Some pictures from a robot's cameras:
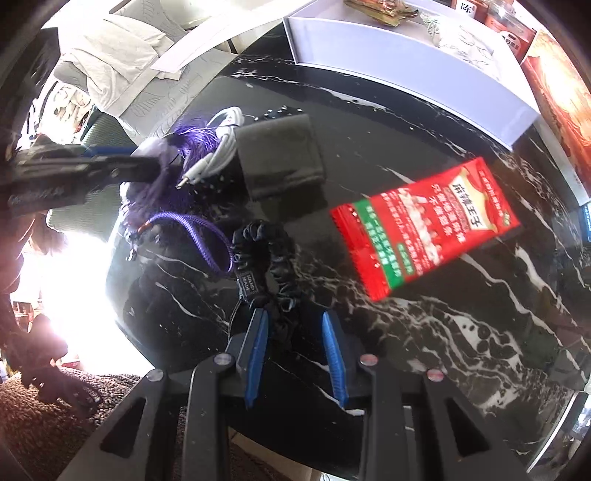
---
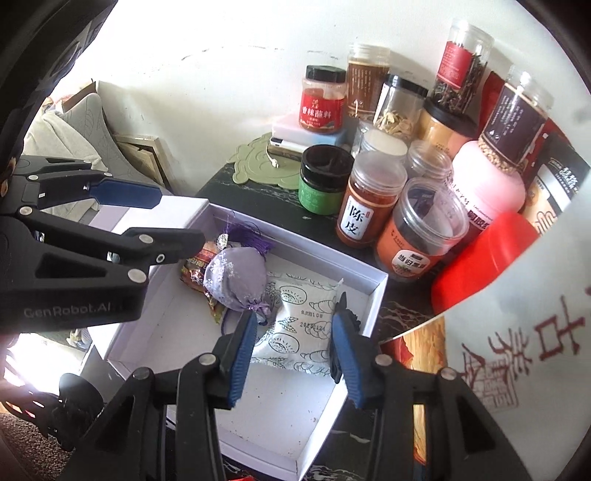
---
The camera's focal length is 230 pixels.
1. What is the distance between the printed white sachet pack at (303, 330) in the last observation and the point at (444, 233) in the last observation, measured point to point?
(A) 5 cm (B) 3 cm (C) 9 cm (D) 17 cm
D
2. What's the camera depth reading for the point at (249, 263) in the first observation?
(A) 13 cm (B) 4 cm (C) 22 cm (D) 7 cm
A
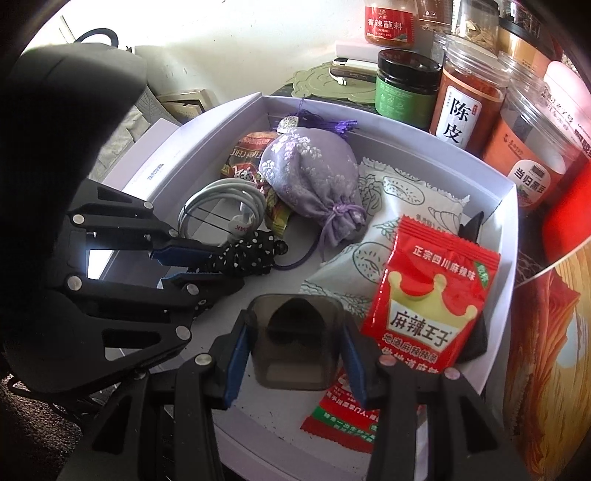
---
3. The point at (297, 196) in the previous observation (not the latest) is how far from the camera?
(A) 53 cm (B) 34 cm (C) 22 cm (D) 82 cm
B
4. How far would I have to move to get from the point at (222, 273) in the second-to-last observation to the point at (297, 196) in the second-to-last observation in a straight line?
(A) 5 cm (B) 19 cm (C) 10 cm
B
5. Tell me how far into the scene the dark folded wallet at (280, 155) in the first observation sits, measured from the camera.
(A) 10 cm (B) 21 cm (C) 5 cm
A
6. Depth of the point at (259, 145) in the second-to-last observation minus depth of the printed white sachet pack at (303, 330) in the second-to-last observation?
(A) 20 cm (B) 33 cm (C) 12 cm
A
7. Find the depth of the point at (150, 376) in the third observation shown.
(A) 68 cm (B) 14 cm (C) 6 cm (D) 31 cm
C
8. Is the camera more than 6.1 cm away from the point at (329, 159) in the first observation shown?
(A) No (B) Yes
B
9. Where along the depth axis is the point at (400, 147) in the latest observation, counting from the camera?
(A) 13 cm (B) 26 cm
A
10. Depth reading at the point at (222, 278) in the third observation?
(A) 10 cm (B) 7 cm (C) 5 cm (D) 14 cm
D
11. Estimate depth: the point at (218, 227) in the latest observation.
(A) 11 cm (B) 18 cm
B
